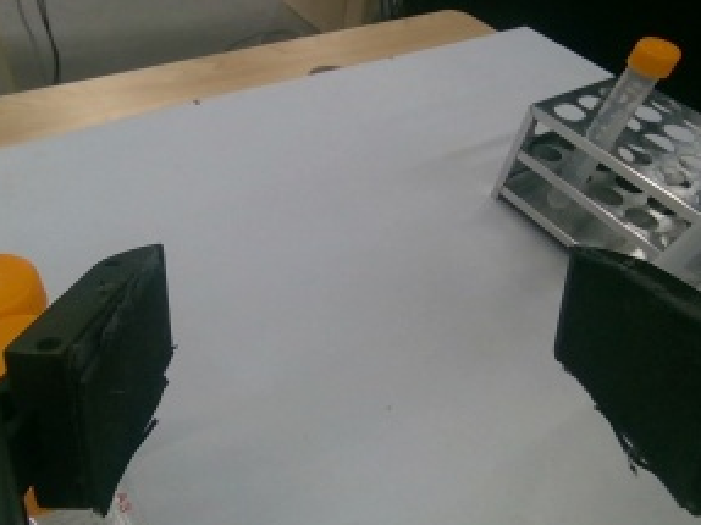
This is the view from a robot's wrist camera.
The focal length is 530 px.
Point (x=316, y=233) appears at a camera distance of 0.327 meters.
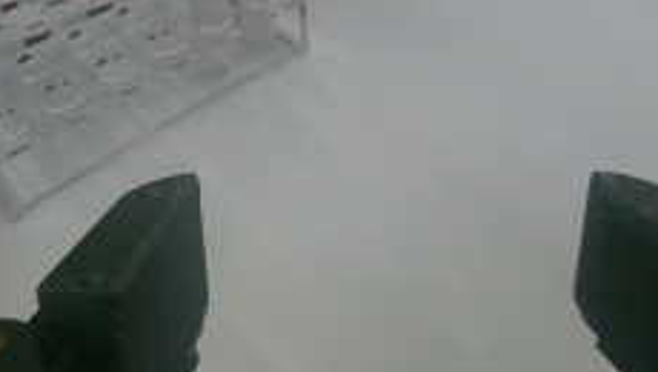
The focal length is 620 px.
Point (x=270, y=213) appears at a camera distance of 0.246 meters.
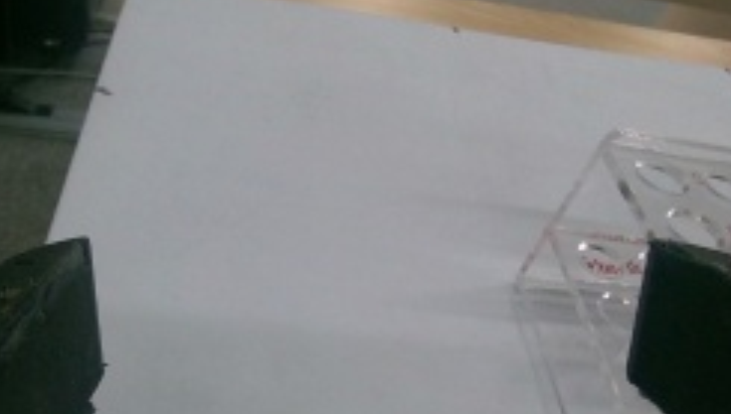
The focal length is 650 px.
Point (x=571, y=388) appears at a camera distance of 0.228 meters.
